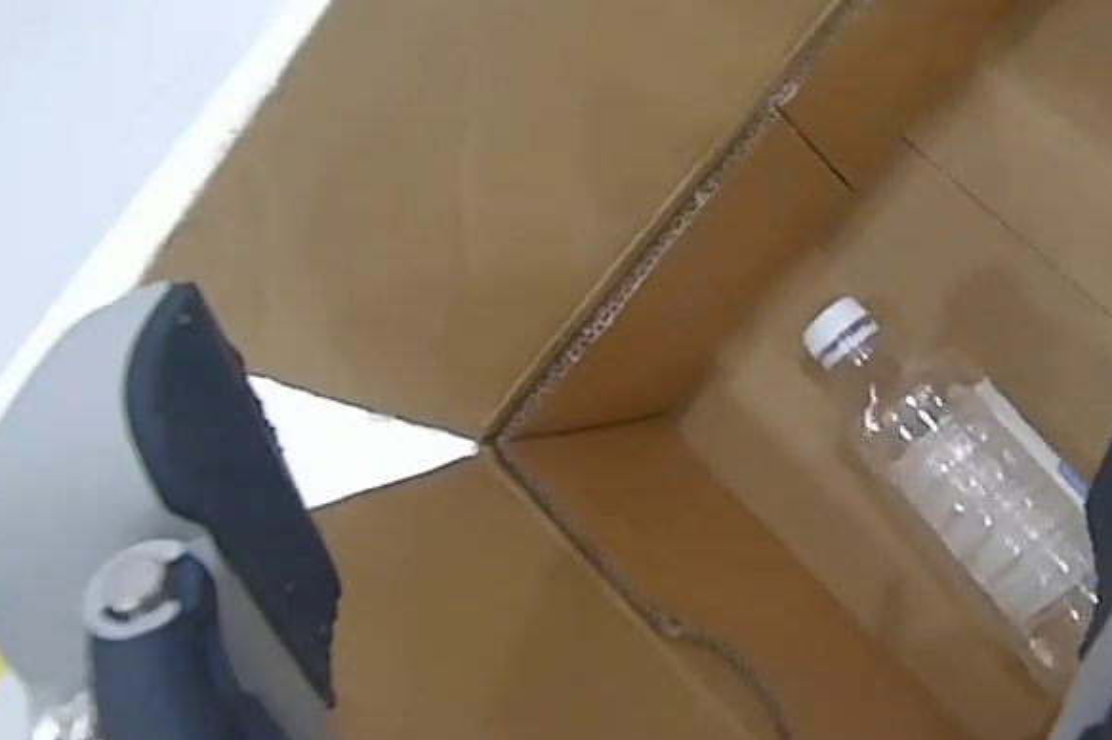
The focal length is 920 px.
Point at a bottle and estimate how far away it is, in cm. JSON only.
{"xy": [939, 433], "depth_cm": 37.2}
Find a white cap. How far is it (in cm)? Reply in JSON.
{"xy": [845, 323], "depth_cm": 38.6}
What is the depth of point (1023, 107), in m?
0.41
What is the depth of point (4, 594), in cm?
8.7
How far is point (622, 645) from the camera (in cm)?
27.7
